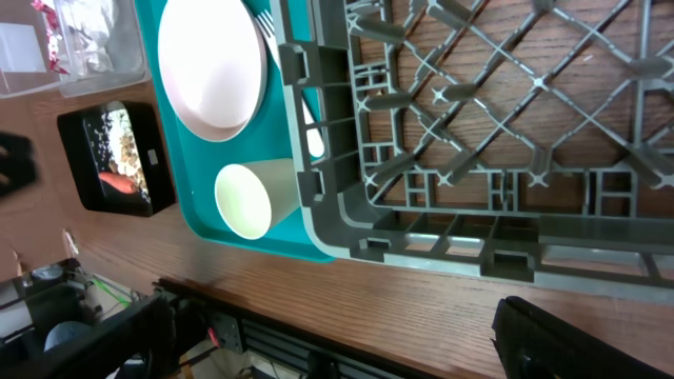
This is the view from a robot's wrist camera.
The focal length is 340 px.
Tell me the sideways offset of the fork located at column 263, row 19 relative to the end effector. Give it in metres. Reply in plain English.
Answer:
I need to move sideways to line up with the fork located at column 263, row 19, and the move is 0.076 meters to the left.
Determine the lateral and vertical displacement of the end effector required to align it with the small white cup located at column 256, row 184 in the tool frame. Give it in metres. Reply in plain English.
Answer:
The alignment correction needed for the small white cup located at column 256, row 184 in the gripper frame is 0.074 meters to the left and 0.059 meters down.
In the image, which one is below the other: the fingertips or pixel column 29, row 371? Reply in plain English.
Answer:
In the image, pixel column 29, row 371 is below the fingertips.
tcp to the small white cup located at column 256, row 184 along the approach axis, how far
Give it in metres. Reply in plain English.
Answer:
Ignoring sideways offset, the small white cup located at column 256, row 184 is ahead of the fingertips along the gripper's axis by 0.220 meters.
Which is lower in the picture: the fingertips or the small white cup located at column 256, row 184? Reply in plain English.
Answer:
The fingertips are lower in the picture.
